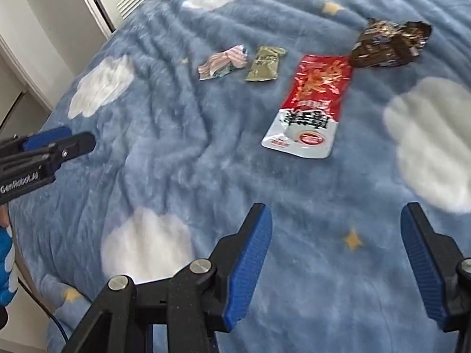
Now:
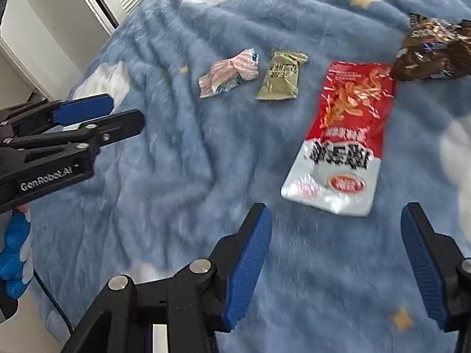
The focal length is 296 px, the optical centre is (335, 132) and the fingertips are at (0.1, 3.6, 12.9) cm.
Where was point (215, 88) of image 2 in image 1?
[212, 73]
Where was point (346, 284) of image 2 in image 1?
[308, 212]
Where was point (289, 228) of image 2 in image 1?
[267, 172]
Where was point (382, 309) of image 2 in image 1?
[337, 231]
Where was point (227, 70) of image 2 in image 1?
[222, 59]
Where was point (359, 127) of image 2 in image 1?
[322, 100]
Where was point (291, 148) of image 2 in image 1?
[270, 114]
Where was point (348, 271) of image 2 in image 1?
[310, 202]
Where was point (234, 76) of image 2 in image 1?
[228, 65]
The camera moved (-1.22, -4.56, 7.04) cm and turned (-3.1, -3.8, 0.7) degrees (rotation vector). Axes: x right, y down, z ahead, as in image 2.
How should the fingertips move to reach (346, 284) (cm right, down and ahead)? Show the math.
Match in image 1: (308, 212)
Lens distortion: too large to triangulate
Depth: about 17.5 cm
Right of the camera: about 0.7 cm
Down from the camera: about 9.9 cm
Offset = (right, down, depth) - fingertips = (0.7, 9.9, 17.5) - (0.1, 3.6, 12.9) = (0.6, 6.3, 4.6) cm
Between the fingers? no
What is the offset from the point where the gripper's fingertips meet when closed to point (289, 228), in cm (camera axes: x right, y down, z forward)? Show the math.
Match in image 1: (267, 172)
Lens distortion: small
With the camera's turn undone = (267, 172) rotated by (3.1, 3.8, -0.7) degrees = (288, 156)
Parallax in y = 156 - 228 = -72 px
Pixels from centre = 156 - 132 = 24 px
Depth = (focal length * move down - pixels from centre * move ahead) / parallax = (296 * (-4.56) - 24 * 7.04) / (-72) = (-1349.76 - 168.96) / (-72) = -1518.72 / (-72) = 21.1 cm
Right of the camera: about -3.4 cm
Down from the camera: about 7.2 cm
Offset = (right, down, depth) - fingertips = (-3.4, 7.2, 21.1) - (0.1, 3.6, 12.9) = (-3.5, 3.6, 8.2) cm
Between the fingers? no
